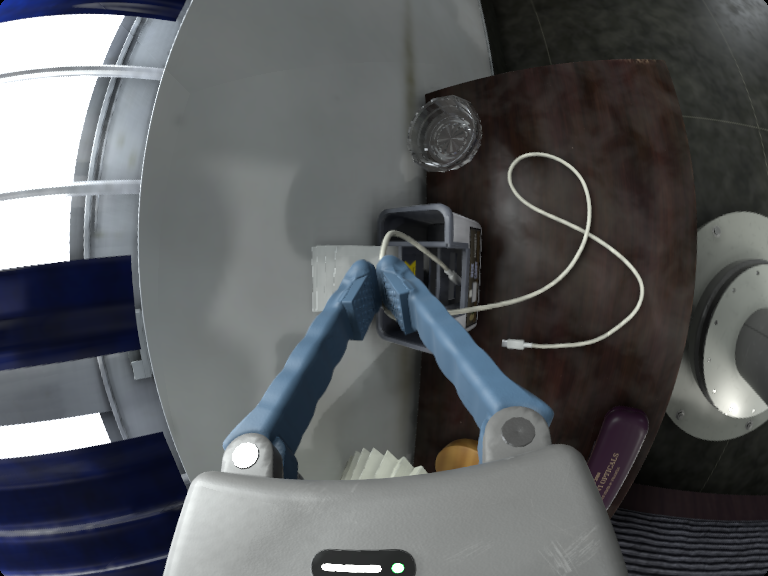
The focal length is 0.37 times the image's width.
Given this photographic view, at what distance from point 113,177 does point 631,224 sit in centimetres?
50.2

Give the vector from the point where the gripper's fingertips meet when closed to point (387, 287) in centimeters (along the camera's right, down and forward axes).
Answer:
(0.5, 0.5, -2.4)

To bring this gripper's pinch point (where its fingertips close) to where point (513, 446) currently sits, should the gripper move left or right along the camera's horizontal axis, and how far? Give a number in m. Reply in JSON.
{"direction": "right", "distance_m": 0.035}

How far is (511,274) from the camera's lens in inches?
11.52

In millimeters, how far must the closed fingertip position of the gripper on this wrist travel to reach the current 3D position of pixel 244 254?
114

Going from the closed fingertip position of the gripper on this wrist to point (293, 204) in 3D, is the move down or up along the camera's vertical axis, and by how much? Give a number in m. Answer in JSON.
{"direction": "up", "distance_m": 0.068}

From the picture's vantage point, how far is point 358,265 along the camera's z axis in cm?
15.9

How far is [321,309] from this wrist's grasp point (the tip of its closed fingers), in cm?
10.9

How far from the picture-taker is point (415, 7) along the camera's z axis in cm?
32.0

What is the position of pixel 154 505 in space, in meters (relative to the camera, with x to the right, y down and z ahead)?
(-0.207, 0.196, 0.146)

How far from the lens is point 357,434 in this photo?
0.326m

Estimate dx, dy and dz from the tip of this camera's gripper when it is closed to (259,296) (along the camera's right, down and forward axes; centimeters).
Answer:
(-10.0, 1.2, 4.6)

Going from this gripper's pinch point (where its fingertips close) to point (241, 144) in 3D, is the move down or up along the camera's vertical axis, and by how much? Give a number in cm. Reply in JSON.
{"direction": "up", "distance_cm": 11.0}

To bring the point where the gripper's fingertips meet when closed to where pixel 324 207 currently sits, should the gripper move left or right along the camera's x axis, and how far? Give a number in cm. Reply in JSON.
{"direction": "left", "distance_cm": 5.3}

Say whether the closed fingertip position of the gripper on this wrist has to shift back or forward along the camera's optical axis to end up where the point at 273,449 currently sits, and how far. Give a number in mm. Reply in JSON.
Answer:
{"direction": "back", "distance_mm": 107}

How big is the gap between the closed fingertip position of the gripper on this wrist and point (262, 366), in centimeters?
13.6

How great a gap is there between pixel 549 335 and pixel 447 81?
0.434 meters

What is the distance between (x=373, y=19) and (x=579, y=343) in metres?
0.465

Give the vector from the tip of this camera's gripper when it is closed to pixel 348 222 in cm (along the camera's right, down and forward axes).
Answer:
(-3.3, -6.1, 10.8)

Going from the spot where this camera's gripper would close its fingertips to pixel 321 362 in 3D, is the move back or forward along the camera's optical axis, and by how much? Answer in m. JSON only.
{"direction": "back", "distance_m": 0.063}
